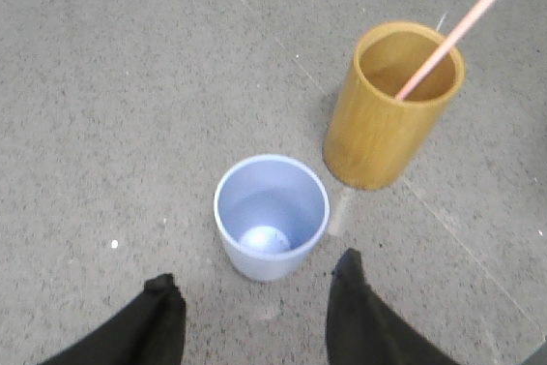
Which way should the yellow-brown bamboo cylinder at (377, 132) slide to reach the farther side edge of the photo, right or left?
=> Left
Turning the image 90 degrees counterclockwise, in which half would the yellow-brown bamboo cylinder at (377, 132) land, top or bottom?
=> Top
